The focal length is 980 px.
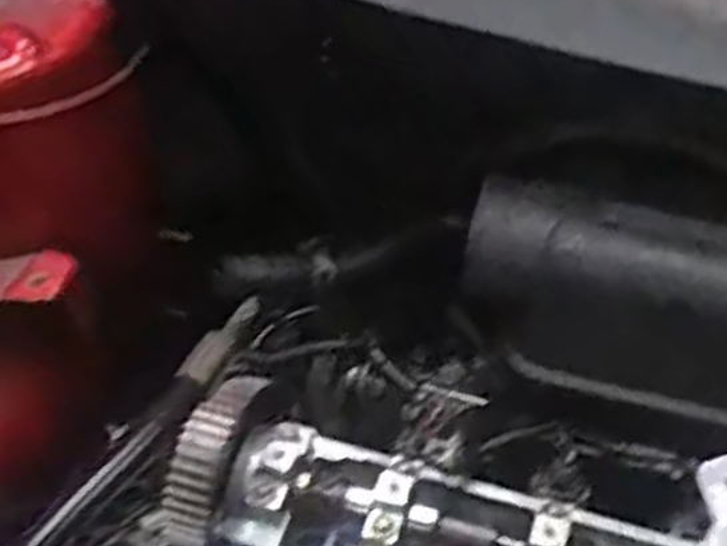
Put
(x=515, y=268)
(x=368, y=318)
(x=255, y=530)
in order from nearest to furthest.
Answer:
(x=515, y=268)
(x=255, y=530)
(x=368, y=318)

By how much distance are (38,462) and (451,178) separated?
13.13 inches

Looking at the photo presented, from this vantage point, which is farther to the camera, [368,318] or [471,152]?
[368,318]

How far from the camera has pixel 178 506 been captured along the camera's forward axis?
58.1cm

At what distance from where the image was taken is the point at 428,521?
581mm

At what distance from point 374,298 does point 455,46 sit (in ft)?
0.694

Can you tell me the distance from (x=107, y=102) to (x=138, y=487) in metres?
0.239

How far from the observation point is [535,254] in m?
0.524

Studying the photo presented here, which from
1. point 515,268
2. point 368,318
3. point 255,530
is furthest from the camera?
point 368,318

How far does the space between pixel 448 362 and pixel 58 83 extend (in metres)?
0.322

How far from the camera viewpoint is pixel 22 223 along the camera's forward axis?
0.628m

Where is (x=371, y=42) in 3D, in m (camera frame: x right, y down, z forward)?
(0.005, -0.119, 0.523)

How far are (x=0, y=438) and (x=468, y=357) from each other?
32.4 centimetres

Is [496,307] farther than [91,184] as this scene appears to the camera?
No

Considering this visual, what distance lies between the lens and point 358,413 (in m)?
0.712

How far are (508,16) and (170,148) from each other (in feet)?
0.759

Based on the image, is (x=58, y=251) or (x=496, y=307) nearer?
(x=496, y=307)

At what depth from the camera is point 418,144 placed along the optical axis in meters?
0.586

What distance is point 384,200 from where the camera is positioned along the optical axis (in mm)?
625

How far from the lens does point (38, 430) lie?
26.57 inches

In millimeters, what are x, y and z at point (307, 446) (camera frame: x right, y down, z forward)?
(-34, 108, 612)

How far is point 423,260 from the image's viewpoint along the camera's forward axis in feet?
2.164

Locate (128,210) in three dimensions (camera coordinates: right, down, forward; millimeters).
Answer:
(-143, -38, 631)
